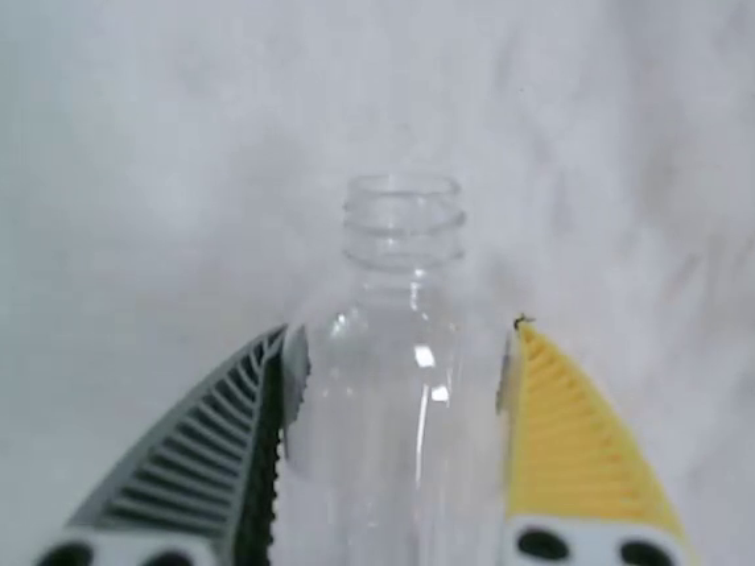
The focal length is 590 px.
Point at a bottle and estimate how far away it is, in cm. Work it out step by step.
Position in the image: (355, 457)
Endpoints: (282, 367), (498, 377)
Span in pixels = √((498 − 282)² + (377 − 367)²) = 216 px
Physical span ≈ 4.9 cm
Distance from the camera = focal length × physical span / span in pixels = 590 × 4.9 / 216 = 13.4 cm
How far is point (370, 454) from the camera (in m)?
0.13
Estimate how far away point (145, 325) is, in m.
0.15
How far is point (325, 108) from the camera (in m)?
0.14
